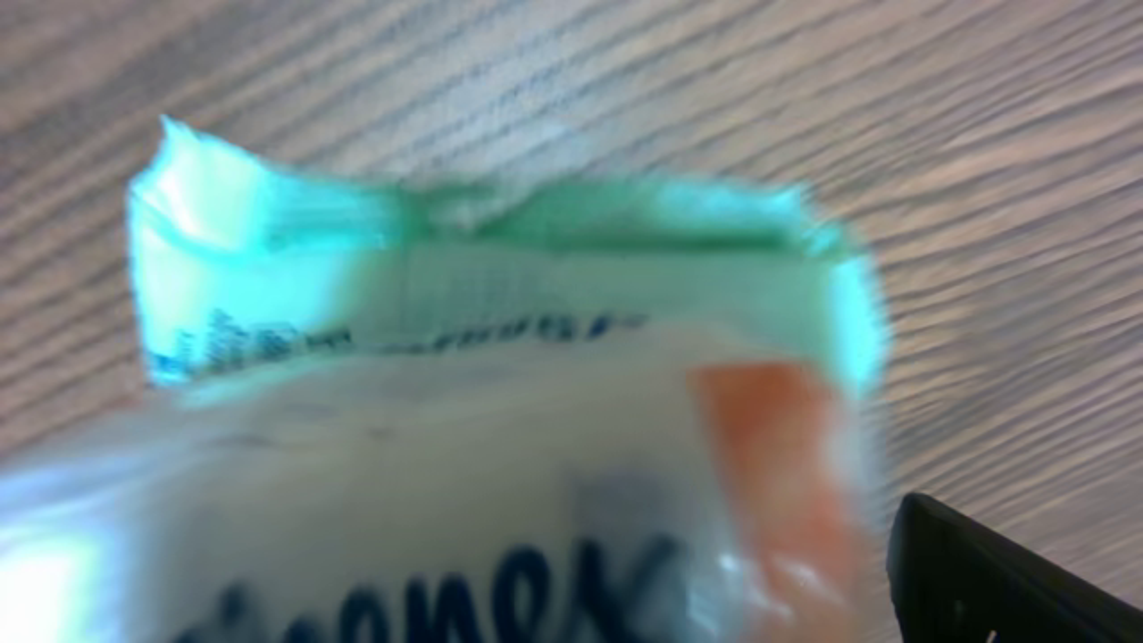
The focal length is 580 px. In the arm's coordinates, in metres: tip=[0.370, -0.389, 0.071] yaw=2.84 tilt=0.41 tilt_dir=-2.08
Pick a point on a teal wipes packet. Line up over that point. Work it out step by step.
Teal wipes packet: at (295, 265)
Going straight down, the gripper lands at: (548, 429)
Gap right in the image ≈ -0.069 m
Gap up in the image ≈ 0.046 m
Image right, in the arm's axes = (cos(yaw), sin(yaw)) = (cos(2.84), sin(2.84)) = (-0.955, 0.297)
Image up, in the arm's axes = (-sin(yaw), cos(yaw)) = (-0.297, -0.955)
Move = gap right × image right + gap up × image up = -0.069 × (-0.955, 0.297) + 0.046 × (-0.297, -0.955) = (0.052, -0.064) m
New position = tip + move = (0.370, -0.389) + (0.052, -0.064) = (0.422, -0.453) m
Distance to move = √(0.052² + (-0.064)²) = 0.082 m
Lined up already (within 0.02 m)? 0.082 ≥ 0.02, so no
